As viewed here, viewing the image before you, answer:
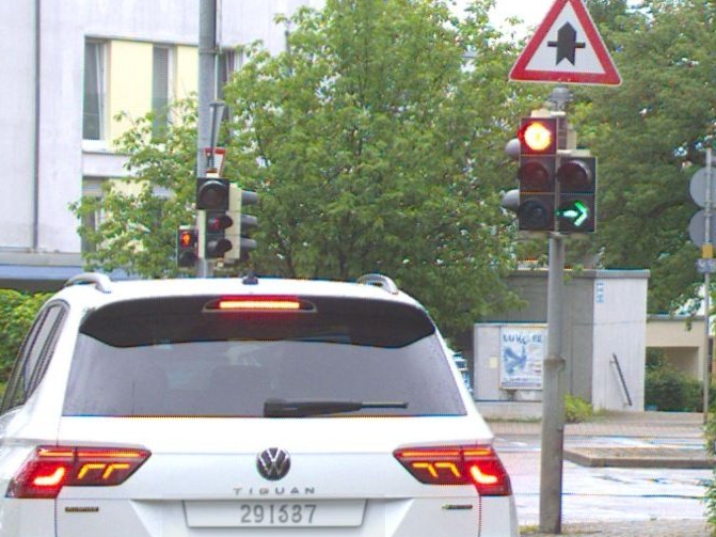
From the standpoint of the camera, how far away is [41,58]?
2828 inches

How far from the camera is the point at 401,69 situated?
5486 cm

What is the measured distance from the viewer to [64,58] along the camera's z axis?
2848 inches

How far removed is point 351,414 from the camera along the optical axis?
37.7 feet

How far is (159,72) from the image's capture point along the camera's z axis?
74484mm

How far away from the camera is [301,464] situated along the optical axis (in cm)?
1148

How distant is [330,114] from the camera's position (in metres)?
52.8

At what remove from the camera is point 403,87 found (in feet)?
178

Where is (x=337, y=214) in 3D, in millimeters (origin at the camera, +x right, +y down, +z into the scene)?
(-302, -800, 53916)

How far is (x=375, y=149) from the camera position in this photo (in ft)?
174

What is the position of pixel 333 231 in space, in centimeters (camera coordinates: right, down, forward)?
(-36, -55, 5370)

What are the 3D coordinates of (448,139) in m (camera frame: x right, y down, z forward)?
(1.31, -1.86, 53.13)
